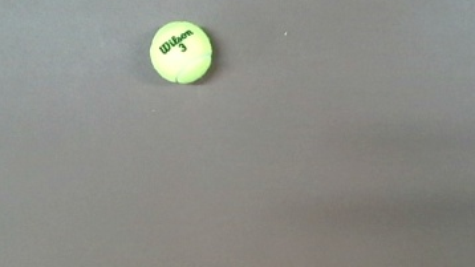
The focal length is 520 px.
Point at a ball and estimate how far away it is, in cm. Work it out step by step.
Position in the image: (181, 51)
Endpoints: (181, 21), (181, 83)
Span in pixels = 83 - 21 = 62 px
Real span ≈ 6.6 cm
Depth = focal length * real span / span in pixels = 520 * 6.6 / 62 = 55.4 cm
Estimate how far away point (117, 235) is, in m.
0.658
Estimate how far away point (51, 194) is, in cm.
65.0
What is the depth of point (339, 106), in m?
0.625
